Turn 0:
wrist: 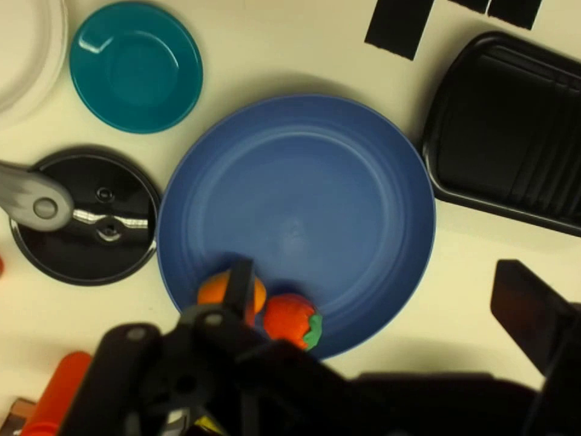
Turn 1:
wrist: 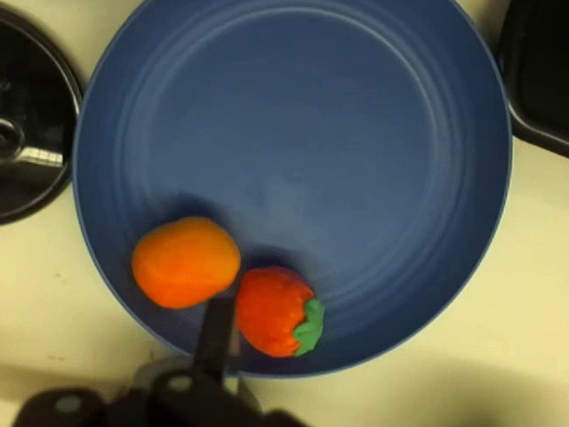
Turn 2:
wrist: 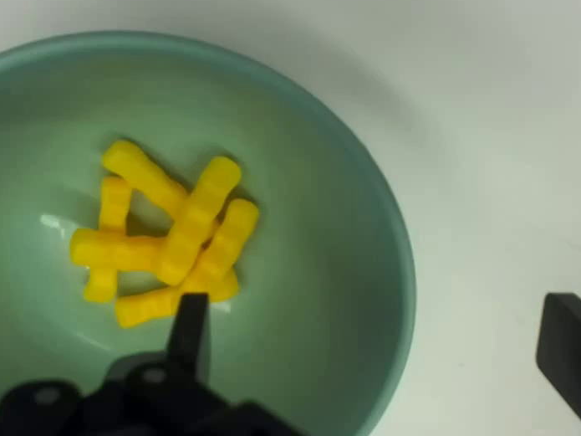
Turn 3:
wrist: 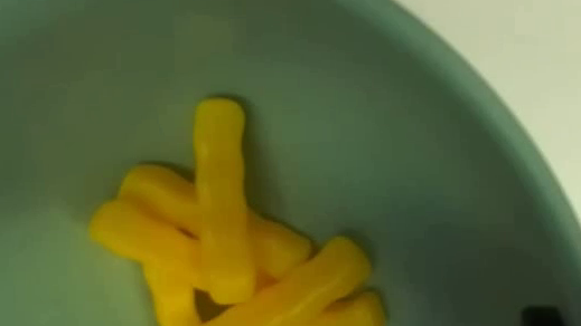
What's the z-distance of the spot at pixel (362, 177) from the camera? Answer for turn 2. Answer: 190 mm
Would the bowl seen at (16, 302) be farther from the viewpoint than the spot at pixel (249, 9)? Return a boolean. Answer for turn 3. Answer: true
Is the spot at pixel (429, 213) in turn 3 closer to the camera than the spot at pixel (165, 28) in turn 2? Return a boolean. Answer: true
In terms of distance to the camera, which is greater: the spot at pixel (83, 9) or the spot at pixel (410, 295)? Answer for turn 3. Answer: the spot at pixel (410, 295)
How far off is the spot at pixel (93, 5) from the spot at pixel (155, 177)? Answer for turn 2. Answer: 70 mm
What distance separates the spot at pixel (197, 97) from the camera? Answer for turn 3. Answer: 201 mm
